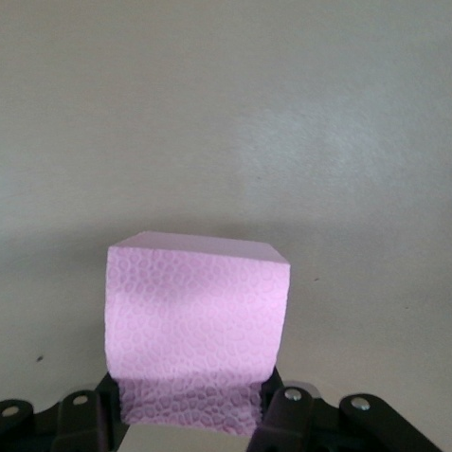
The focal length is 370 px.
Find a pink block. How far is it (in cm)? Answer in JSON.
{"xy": [195, 310], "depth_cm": 11.5}
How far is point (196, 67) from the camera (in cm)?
22.0
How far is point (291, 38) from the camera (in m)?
0.22
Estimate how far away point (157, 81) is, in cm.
22.1
